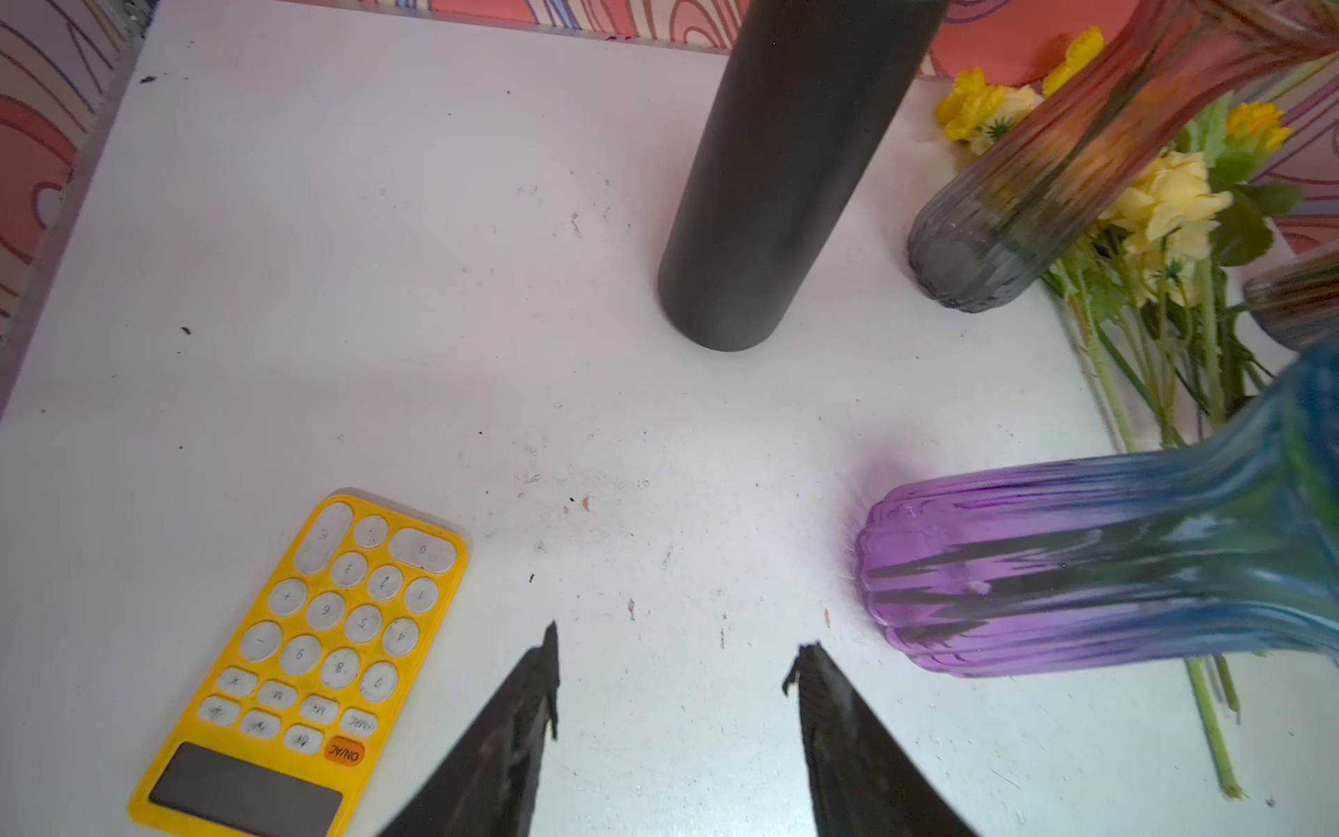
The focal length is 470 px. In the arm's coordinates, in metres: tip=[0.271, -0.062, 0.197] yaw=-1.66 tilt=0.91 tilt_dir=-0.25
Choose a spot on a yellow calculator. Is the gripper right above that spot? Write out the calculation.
Yellow calculator: at (305, 637)
Going straight down, the gripper lands at: (605, 653)
Offset right in the picture ≈ -0.146 m
Offset up in the picture ≈ 0.007 m
Picture right, in the arm's axes = (cos(yaw), sin(yaw)) = (cos(-1.66), sin(-1.66)) = (-0.089, -0.996)
Picture up, in the arm's axes = (-sin(yaw), cos(yaw)) = (0.996, -0.089)
Move = offset right · picture right + offset up · picture up = -0.146 · (-0.089, -0.996) + 0.007 · (0.996, -0.089) = (0.020, 0.145) m
Target = tip + move = (0.271, -0.062) + (0.020, 0.145) = (0.291, 0.083) m
Distance to move = √(0.020² + 0.145²) = 0.146 m
Lined up (within 0.02 m)? 0.146 ≥ 0.02, so no
